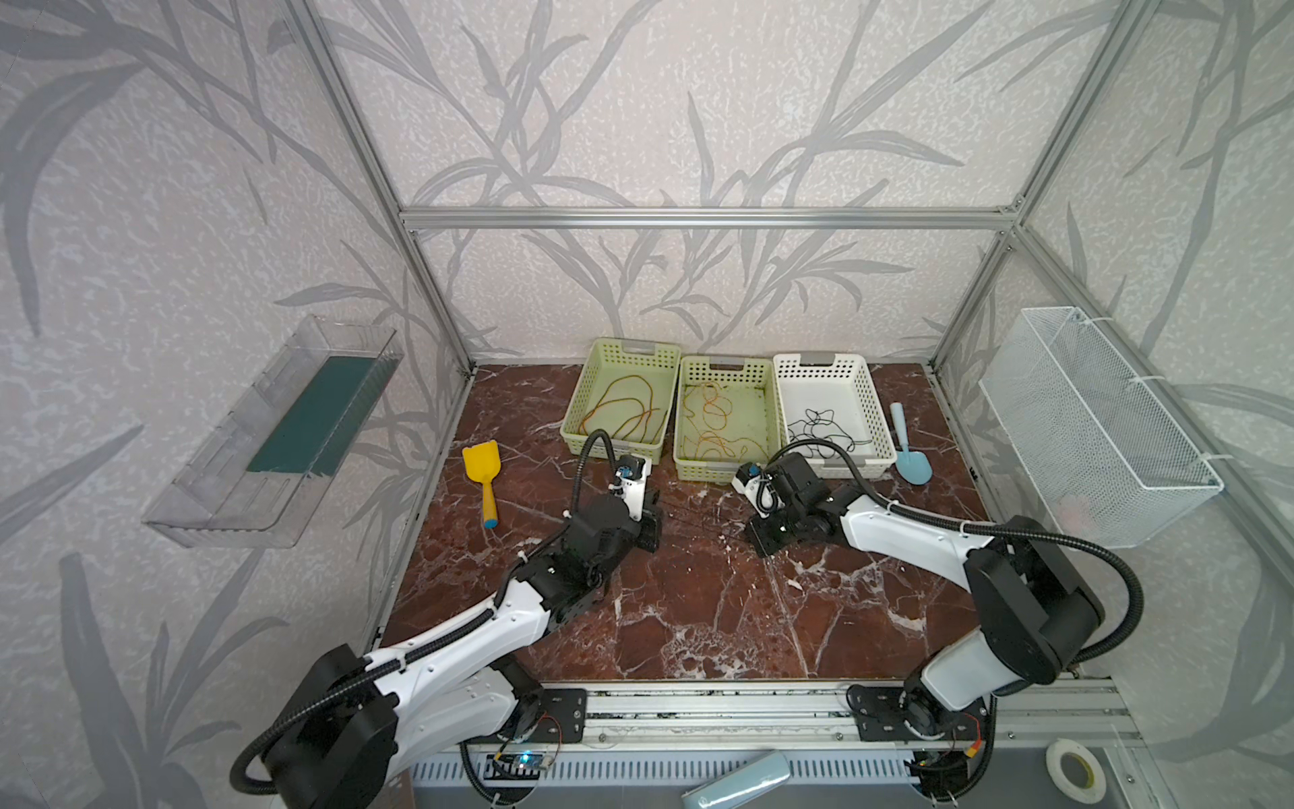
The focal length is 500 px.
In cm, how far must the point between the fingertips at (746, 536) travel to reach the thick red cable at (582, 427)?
43.2
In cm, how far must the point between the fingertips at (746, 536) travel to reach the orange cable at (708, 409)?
33.5
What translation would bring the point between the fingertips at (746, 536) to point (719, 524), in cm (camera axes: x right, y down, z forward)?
-4.4, -0.7, 6.4
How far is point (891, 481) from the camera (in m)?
1.025
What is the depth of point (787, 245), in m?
1.037
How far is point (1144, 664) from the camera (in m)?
0.732
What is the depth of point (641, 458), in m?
0.716
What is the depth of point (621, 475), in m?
0.683
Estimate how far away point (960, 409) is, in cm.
120.3
